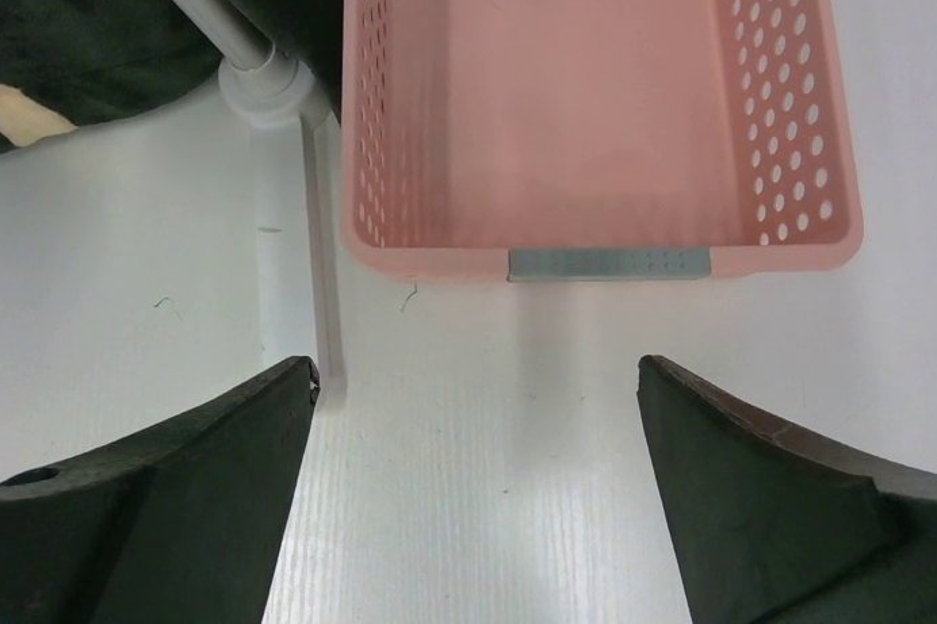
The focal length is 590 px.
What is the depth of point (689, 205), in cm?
31.8
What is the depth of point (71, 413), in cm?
30.7
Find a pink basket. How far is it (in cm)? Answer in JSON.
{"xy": [595, 119], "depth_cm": 32.7}
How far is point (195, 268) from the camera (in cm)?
32.0
